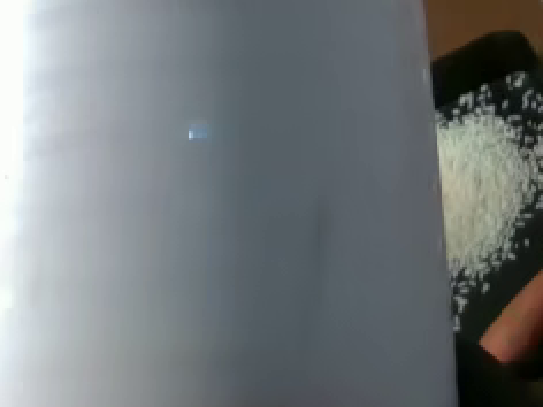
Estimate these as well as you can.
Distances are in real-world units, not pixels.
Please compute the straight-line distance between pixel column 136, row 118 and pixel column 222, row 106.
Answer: 0.008 metres
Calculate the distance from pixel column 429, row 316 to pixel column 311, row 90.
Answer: 0.028 metres
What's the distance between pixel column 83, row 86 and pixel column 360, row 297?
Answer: 0.035 metres
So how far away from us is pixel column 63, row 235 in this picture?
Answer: 0.072 metres
